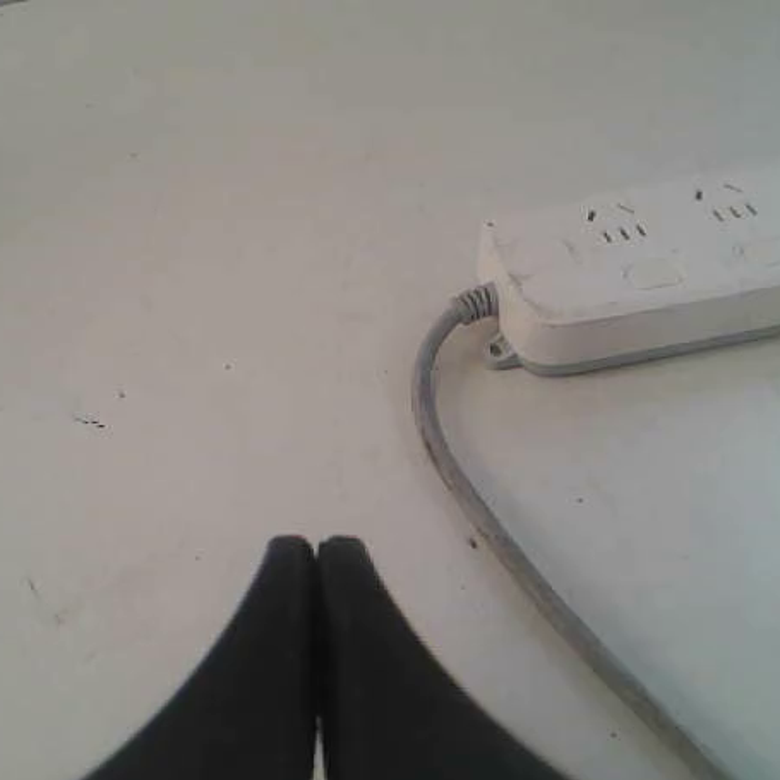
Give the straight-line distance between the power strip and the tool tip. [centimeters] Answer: 22.7 centimeters.
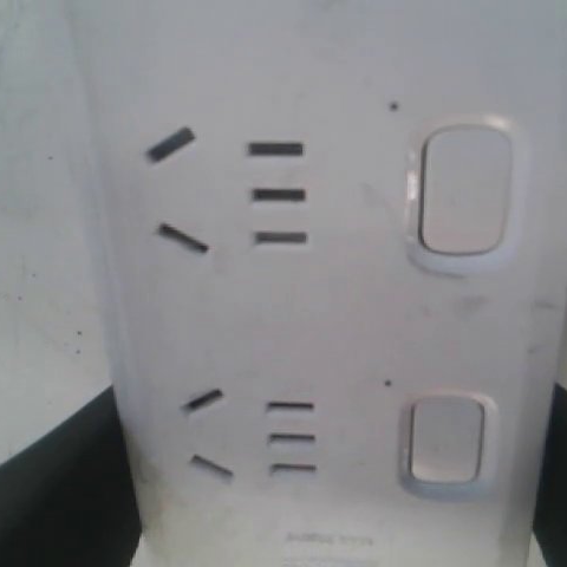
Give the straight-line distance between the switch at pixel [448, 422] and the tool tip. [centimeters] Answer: 4.1 centimeters.
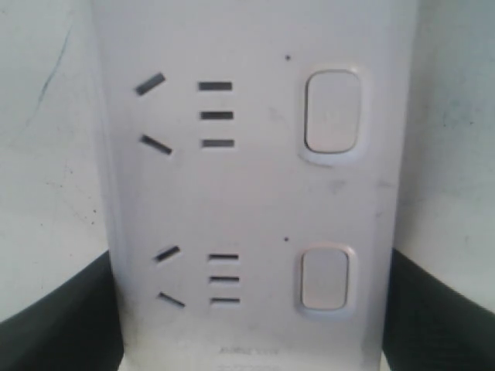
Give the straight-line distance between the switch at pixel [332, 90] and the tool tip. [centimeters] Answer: 7.3 centimeters.
